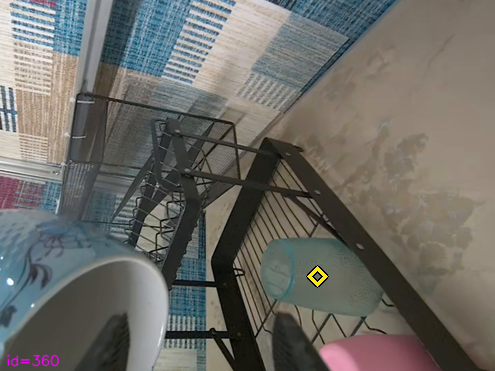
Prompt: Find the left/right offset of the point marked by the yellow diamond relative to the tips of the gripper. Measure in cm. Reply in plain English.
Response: My estimate is 12.1 cm to the right.

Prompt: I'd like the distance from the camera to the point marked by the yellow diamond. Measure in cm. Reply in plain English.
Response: Around 35.5 cm.

